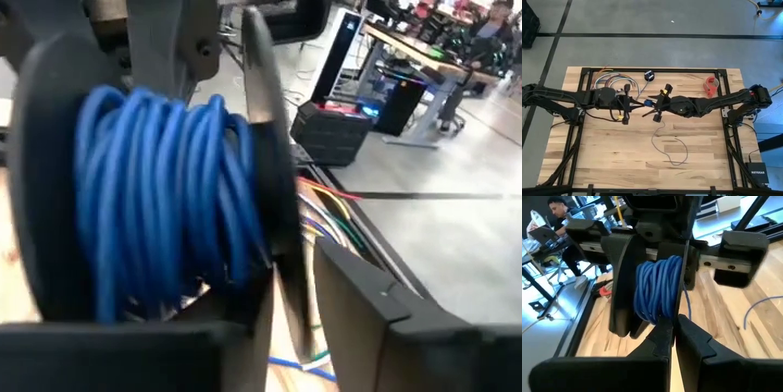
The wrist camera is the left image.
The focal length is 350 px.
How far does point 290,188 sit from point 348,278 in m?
0.024

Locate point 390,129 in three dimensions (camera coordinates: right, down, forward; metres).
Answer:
(1.237, -0.637, 3.309)

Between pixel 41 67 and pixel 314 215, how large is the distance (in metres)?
0.505

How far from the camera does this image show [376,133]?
3.251 metres

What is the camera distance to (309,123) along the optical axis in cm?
212.0

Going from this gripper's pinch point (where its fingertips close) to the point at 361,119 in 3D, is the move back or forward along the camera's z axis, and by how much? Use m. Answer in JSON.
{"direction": "forward", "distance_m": 2.158}

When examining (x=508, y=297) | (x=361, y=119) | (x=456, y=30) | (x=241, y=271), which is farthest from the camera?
(x=456, y=30)

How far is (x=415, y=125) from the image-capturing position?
10.871 ft

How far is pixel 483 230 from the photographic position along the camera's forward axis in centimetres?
235.7

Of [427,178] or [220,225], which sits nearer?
[220,225]

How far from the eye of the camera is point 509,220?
2.593m

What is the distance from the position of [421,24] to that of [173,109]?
3.891 meters

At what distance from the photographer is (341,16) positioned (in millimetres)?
2066

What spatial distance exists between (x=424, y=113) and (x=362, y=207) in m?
1.614

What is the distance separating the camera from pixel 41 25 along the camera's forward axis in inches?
3.82

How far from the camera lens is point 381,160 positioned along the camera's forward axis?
110.18 inches

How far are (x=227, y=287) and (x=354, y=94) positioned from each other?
3618 mm

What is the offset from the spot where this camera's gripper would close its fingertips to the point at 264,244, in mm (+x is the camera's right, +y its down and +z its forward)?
(-10, -6, -27)

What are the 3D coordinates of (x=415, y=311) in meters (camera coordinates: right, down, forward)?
(0.027, 0.020, 0.061)

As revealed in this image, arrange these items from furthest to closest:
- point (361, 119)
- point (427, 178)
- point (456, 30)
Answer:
point (456, 30) > point (427, 178) > point (361, 119)

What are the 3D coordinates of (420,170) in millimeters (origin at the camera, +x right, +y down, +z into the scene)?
(1311, -211, 2861)

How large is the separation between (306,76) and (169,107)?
12.948 feet

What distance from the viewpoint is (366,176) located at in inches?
97.98

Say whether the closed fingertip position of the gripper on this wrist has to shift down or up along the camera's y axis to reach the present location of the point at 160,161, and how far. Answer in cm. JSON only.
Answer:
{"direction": "up", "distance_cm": 2.5}

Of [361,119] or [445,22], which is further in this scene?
[445,22]

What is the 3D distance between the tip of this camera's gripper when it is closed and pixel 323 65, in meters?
2.309

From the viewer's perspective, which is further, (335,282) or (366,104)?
(366,104)
